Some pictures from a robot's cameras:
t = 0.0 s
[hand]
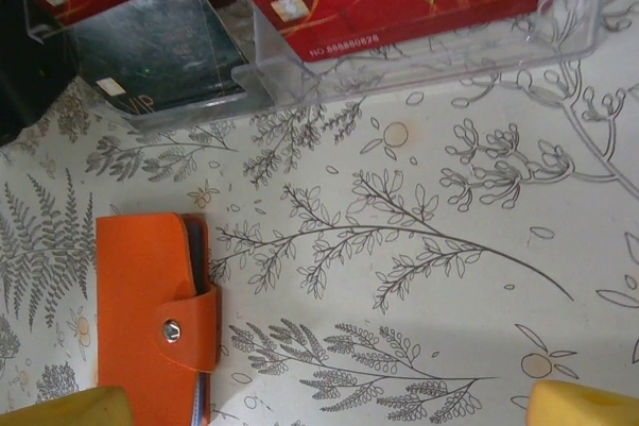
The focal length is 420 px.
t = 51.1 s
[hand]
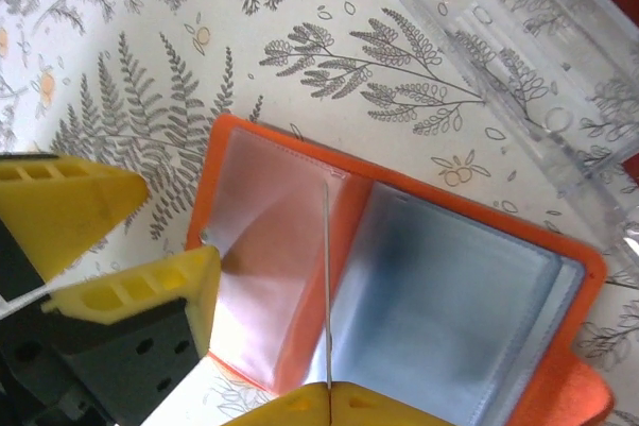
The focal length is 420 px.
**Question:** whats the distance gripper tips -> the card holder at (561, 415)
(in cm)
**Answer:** 8.2 centimetres

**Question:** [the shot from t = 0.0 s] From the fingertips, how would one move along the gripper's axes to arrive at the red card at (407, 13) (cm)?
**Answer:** 2.5 centimetres to the right, 8.3 centimetres up and 7.9 centimetres forward

